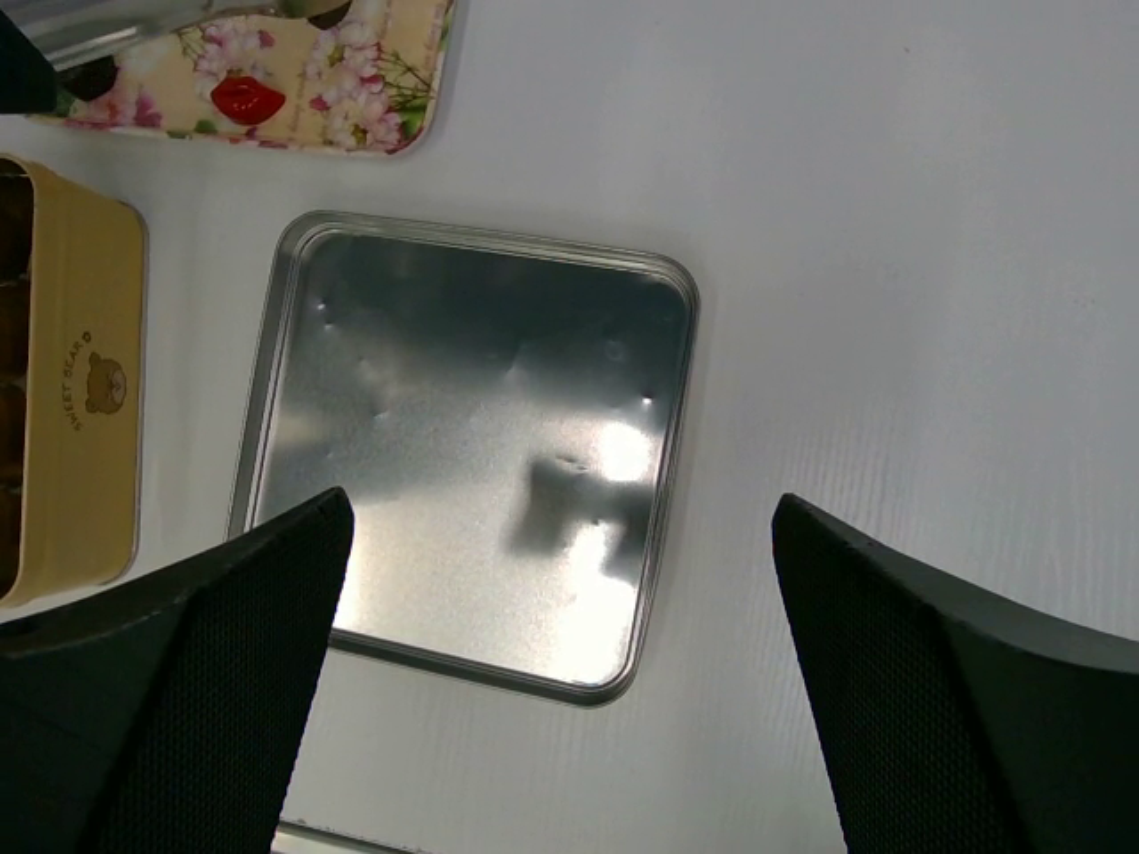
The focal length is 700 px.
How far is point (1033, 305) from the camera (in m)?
0.270
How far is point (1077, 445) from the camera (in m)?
0.266
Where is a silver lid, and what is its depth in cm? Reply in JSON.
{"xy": [463, 445], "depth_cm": 30.0}
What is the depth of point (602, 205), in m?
0.295
